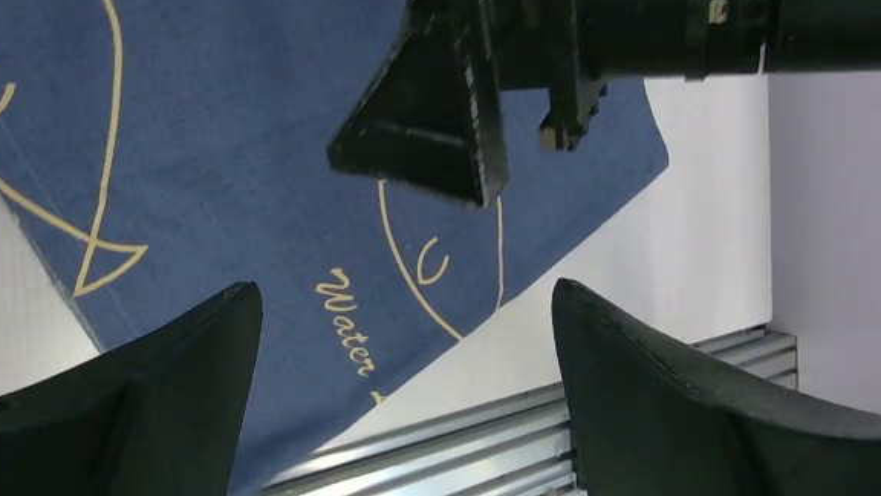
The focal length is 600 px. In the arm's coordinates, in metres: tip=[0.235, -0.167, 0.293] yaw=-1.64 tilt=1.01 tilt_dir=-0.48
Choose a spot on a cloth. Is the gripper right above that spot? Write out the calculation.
Cloth: at (150, 29)
Spot straight below the gripper: (183, 252)
Gap right in the picture ≈ -0.022 m
Gap up in the picture ≈ 0.139 m
Picture right, in the arm's axes = (cos(yaw), sin(yaw)) = (cos(-1.64), sin(-1.64)) = (-0.069, -0.998)
Picture up, in the arm's axes = (-sin(yaw), cos(yaw)) = (0.998, -0.069)
Move = gap right × picture right + gap up × picture up = -0.022 × (-0.069, -0.998) + 0.139 × (0.998, -0.069) = (0.140, 0.012) m
Target = tip + move = (0.235, -0.167) + (0.140, 0.012) = (0.375, -0.155) m
Distance to move = √(0.140² + 0.012²) = 0.141 m
Lined up (within 0.02 m)? 0.141 ≥ 0.02, so no
